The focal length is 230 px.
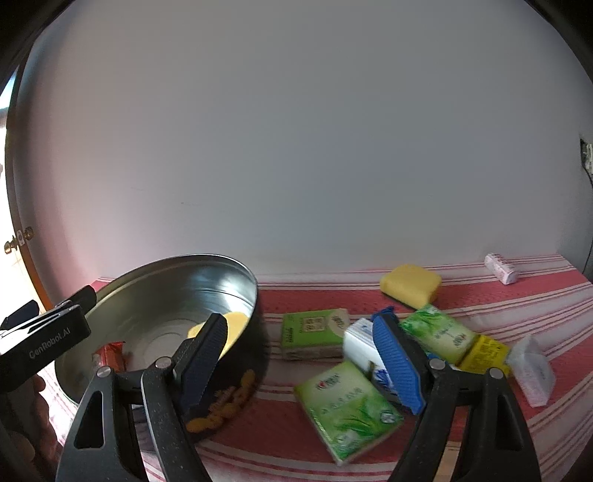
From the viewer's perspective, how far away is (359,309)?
26.9 cm

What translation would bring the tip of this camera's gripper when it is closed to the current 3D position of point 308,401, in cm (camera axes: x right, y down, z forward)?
(0.7, 6.6, 0.9)

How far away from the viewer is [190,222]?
1.184ft

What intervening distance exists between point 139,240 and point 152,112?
0.245 metres

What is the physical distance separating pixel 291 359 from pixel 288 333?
0.026 m

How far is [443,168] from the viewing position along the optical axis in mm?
289

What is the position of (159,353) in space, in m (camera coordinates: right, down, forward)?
(-0.163, 0.117, 0.221)

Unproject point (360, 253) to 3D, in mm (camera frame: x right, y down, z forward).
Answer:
(103, -4, 366)

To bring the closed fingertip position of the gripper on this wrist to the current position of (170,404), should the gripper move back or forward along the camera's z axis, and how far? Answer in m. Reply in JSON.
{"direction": "back", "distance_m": 0.079}

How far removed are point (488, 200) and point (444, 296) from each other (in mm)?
218

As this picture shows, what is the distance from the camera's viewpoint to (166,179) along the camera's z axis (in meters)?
0.328

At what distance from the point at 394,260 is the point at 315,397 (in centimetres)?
28.6

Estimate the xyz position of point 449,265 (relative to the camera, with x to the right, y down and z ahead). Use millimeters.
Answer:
(255, 17, 323)

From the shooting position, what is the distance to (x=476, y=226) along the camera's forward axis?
32.3 centimetres

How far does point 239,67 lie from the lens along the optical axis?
0.800ft

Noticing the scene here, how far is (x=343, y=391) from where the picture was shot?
0.141 metres

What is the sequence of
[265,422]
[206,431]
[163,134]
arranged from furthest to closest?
[163,134] > [265,422] > [206,431]

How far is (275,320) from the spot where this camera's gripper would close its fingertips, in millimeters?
146

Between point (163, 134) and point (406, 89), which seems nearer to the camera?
point (406, 89)

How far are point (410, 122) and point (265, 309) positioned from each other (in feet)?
1.100

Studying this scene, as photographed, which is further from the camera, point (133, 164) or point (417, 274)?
point (133, 164)

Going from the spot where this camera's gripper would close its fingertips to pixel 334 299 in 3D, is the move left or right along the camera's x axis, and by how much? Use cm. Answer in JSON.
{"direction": "right", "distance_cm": 4.8}

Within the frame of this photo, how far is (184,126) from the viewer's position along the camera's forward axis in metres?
0.288

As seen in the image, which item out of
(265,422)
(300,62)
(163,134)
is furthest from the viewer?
(163,134)

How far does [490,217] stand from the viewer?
31.1 cm

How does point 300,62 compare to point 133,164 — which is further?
point 133,164

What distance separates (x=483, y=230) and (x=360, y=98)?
1.048 ft
